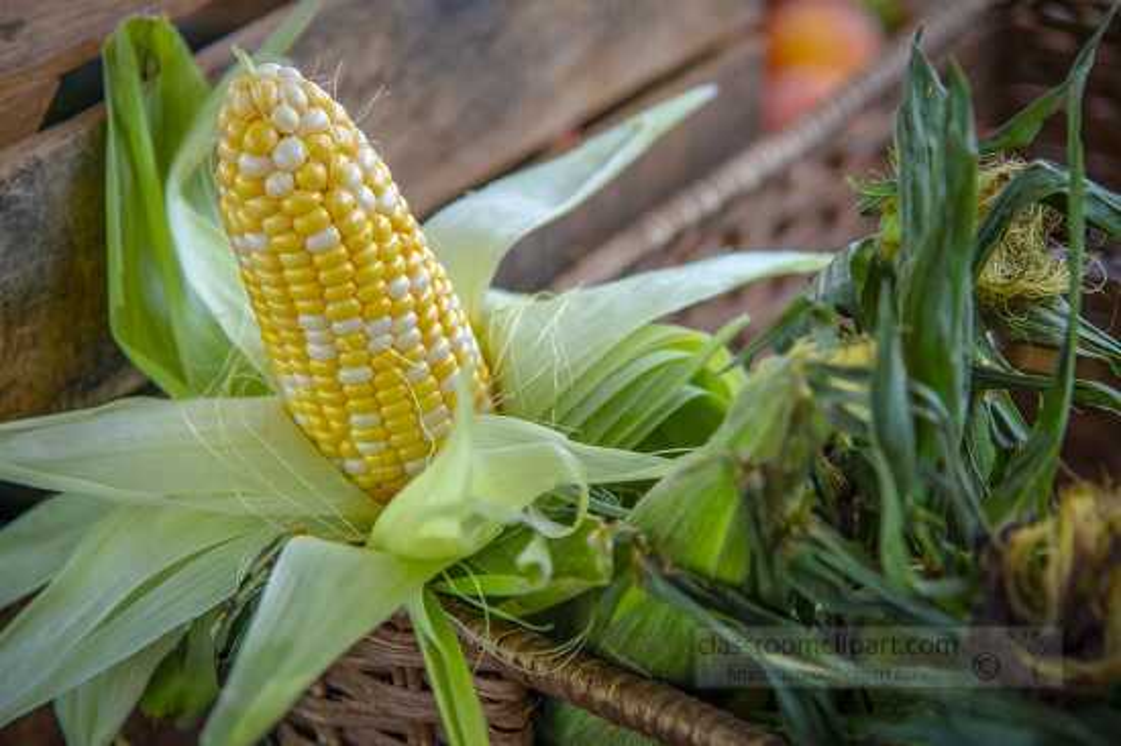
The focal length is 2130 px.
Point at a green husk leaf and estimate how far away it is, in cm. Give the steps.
Position in the image: (936, 237)
Edge pixels: (916, 45), (932, 449)
Apparent size = √((932 − 916)² + (449 − 45)²) = 404 px
True size ≈ 15.0 cm
Distance from the camera = focal length × true size / apparent size = 2130 × 15.0 / 404 = 79.1 cm
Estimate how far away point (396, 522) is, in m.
0.86
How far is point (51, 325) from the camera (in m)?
1.04
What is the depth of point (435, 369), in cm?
93.4
